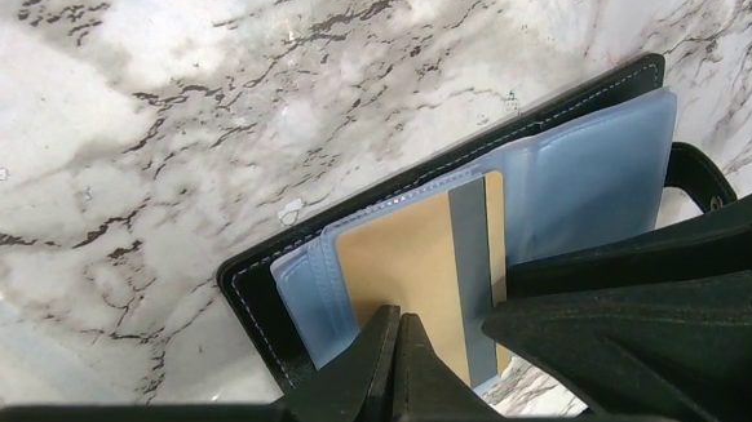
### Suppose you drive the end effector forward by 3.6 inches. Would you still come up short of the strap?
no

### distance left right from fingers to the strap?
right: 4.4 inches

